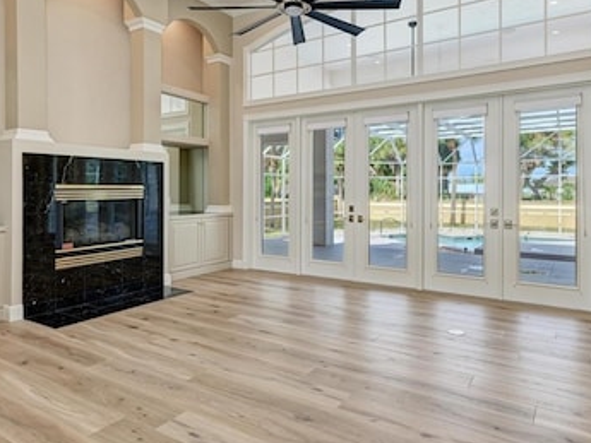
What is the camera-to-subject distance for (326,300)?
520 cm

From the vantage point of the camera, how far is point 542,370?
125 inches

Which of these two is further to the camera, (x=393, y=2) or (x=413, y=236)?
(x=413, y=236)

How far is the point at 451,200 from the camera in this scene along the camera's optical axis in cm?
537

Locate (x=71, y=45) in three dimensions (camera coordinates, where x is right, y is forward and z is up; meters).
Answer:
(-2.64, 5.19, 2.10)

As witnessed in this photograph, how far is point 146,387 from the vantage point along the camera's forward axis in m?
2.99

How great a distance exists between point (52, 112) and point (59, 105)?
0.12 m

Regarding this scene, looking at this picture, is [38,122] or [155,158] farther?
[155,158]

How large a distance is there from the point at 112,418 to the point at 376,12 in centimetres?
543

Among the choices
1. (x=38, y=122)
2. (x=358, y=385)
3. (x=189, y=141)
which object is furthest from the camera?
(x=189, y=141)

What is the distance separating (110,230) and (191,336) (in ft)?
6.84

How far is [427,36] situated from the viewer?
539 cm

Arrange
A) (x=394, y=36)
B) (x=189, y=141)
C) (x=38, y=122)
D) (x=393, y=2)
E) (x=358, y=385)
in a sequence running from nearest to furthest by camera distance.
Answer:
(x=358, y=385) < (x=393, y=2) < (x=38, y=122) < (x=394, y=36) < (x=189, y=141)

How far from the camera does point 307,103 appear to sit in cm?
639

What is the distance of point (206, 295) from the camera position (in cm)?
552

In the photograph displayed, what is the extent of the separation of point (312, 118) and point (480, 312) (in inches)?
138

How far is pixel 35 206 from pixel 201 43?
3932mm

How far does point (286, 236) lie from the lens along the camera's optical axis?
22.7ft

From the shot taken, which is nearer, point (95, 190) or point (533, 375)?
point (533, 375)

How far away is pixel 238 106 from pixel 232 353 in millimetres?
4597

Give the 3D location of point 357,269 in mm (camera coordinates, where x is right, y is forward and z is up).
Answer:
(864, 6192, -635)

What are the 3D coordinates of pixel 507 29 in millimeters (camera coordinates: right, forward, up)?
(2432, 4846, 2203)

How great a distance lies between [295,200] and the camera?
678 cm
